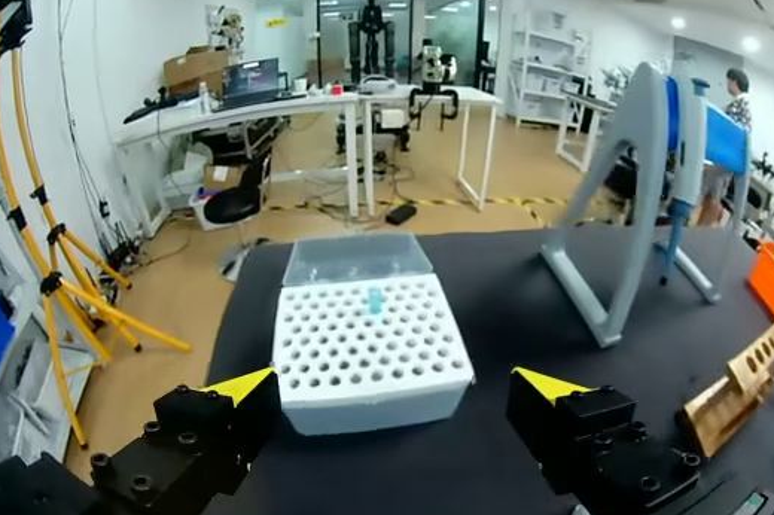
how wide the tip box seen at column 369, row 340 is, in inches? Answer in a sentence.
To fit around the tip box seen at column 369, row 340, the fingers should spread 5.2 in.

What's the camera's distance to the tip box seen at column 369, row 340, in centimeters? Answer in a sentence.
Measured from the camera, the tip box seen at column 369, row 340 is 21.0 cm away.

